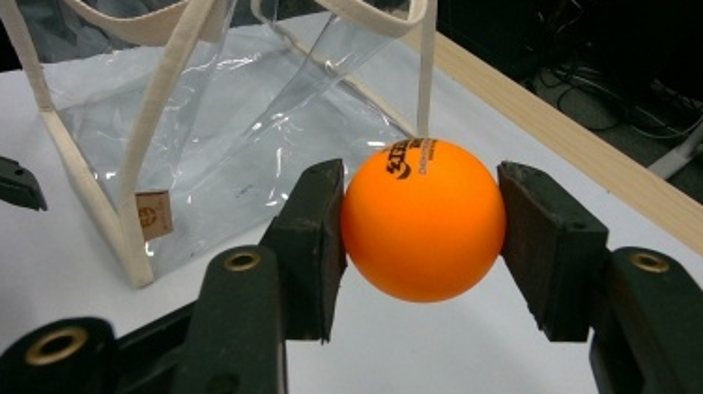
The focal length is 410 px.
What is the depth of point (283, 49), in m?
0.456
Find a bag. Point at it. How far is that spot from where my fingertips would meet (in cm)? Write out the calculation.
Where the fingertips would meet: at (420, 200), depth ≈ 11.2 cm
Bag: at (212, 81), depth ≈ 39.7 cm
Ahead = object depth − fingertip depth = 39.7 − 11.2 = 28.5 cm
Right of the fingertips ≈ -18.1 cm
Down from the fingertips ≈ -9.6 cm
Straight-line distance = √(ahead² + right² + down²) = √(28.5² + (-18.1)² + (-9.6)²) = 35.1 cm
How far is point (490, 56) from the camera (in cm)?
165.0
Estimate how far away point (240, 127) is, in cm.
35.7
